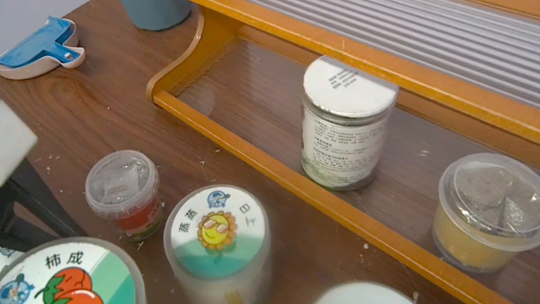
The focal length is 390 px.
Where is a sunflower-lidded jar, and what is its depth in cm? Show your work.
Location: (217, 227)
Edges: (167, 255), (269, 253)
Size in pixels = √((269 - 167)² + (255 - 253)²) = 102 px
Physical size ≈ 7.9 cm
Distance = focal length · physical size / size in pixels = 390 · 7.9 / 102 = 30.2 cm
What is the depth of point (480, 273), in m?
0.347
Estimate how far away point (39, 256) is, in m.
0.227
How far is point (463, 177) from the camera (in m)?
0.325
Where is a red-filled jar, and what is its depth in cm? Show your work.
Location: (121, 183)
Edges: (109, 220), (151, 161)
Size in pixels = √((151 - 109)² + (220 - 161)²) = 72 px
Physical size ≈ 6.8 cm
Distance = focal length · physical size / size in pixels = 390 · 6.8 / 72 = 36.8 cm
